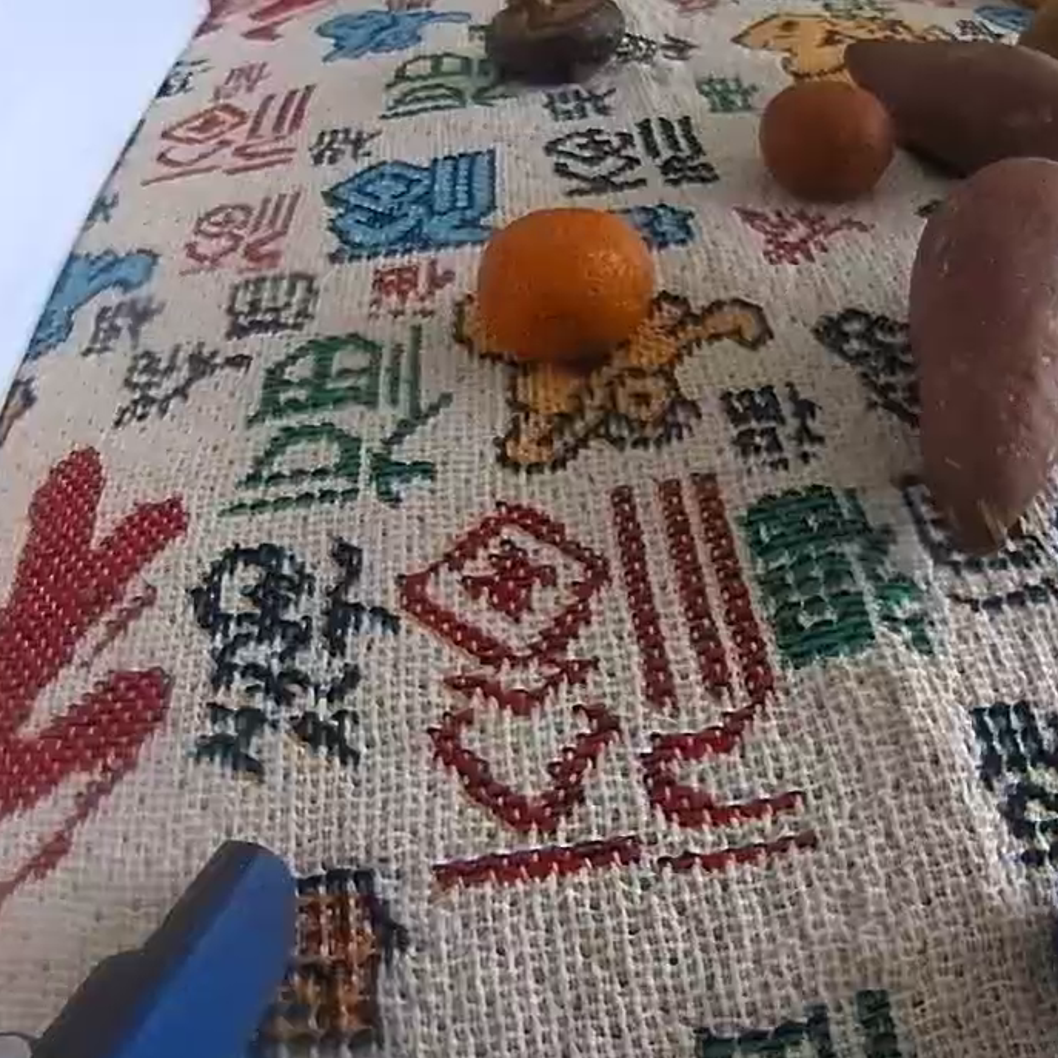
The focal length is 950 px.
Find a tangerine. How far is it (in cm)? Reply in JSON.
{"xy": [562, 285], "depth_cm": 16.1}
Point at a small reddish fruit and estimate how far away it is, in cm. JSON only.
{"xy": [826, 139], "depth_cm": 19.9}
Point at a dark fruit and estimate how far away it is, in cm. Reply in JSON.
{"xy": [555, 31], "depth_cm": 24.3}
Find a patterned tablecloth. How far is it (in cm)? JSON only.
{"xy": [684, 744], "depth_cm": 12.7}
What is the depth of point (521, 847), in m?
0.12
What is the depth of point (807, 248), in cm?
20.1
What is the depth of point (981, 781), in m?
0.12
